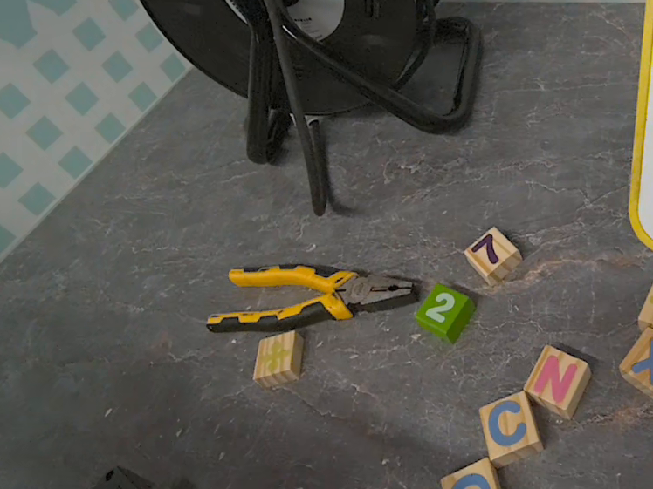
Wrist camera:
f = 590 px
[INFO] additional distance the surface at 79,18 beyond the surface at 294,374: 372mm
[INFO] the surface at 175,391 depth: 510mm
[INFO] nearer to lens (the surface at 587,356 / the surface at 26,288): The surface at 587,356
